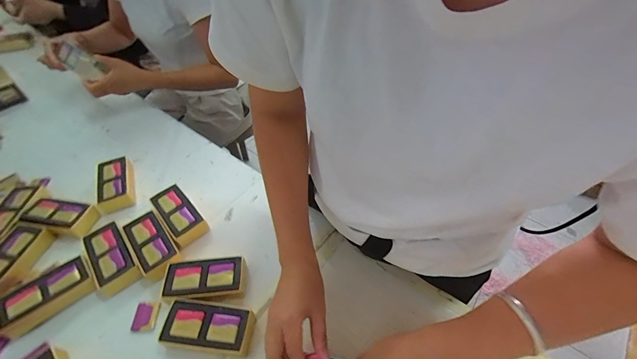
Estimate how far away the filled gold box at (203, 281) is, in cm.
45.6
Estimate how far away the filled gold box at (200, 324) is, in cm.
41.4
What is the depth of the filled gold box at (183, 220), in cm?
53.5
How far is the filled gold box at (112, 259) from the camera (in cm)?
48.3
